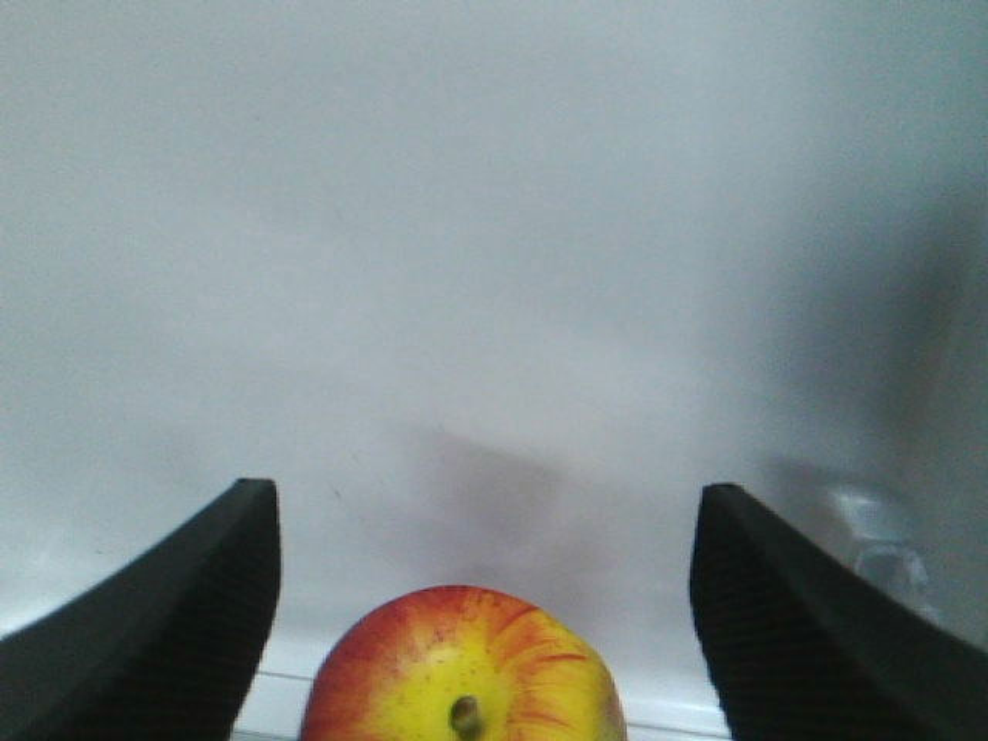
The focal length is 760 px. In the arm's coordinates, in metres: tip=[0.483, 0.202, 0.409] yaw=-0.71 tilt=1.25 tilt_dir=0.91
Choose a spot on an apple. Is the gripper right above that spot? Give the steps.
Apple: pixel (462, 680)
Where the gripper would land: (527, 719)
Offset right in the picture ≈ -0.013 m
Offset up in the picture ≈ 0.010 m
Picture right, in the arm's axes = (cos(yaw), sin(yaw)) = (cos(-0.71), sin(-0.71)) = (0.758, -0.652)
Picture up, in the arm's axes = (-sin(yaw), cos(yaw)) = (0.652, 0.758)
Move = offset right × picture right + offset up × picture up = -0.013 × (0.758, -0.652) + 0.010 × (0.652, 0.758) = (-0.003, 0.016) m
New position = tip + move = (0.483, 0.202) + (-0.003, 0.016) = (0.480, 0.218) m
Length of the move = √((-0.003)² + 0.016²) = 0.016 m
Lined up (within 0.02 m)? 0.016 < 0.02, so yes
